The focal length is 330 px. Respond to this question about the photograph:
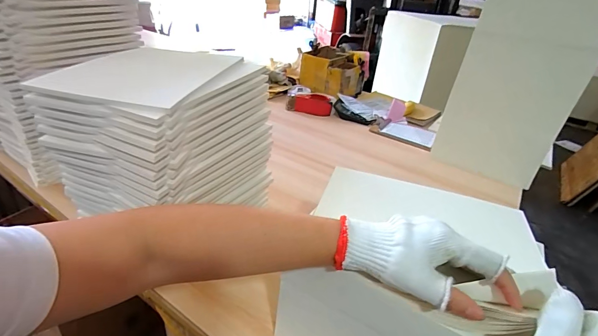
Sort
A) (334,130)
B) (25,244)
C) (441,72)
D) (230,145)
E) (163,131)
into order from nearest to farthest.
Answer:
(25,244) < (163,131) < (230,145) < (334,130) < (441,72)

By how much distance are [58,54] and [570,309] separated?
79.0 centimetres

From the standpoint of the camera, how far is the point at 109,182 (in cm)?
45.8

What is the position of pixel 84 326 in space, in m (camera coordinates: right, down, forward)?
(-0.696, 0.517, 1.088)

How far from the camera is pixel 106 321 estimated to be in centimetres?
110.8

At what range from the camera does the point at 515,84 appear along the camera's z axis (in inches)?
31.88

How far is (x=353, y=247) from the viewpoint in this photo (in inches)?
12.42

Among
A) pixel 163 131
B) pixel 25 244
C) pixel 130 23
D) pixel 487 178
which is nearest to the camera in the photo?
pixel 25 244

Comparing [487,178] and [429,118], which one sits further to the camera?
[429,118]

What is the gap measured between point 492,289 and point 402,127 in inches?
34.73

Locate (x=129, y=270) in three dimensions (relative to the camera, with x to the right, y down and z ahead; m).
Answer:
(-0.147, 0.089, 0.291)

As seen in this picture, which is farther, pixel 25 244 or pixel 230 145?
pixel 230 145

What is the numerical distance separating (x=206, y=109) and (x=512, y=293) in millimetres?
392

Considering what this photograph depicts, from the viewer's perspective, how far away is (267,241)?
317 mm

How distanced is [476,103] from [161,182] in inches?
31.86

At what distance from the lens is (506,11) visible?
0.73 m

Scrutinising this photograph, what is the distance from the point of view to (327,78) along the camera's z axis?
129.3 cm

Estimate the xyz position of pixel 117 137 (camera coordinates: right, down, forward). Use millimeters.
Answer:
(-215, -36, 398)

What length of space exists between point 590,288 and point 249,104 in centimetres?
205.3

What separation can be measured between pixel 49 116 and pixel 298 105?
86.4 cm

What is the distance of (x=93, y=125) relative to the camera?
0.40 metres

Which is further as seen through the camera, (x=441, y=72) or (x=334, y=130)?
(x=441, y=72)

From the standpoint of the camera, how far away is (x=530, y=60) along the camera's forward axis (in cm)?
76.6
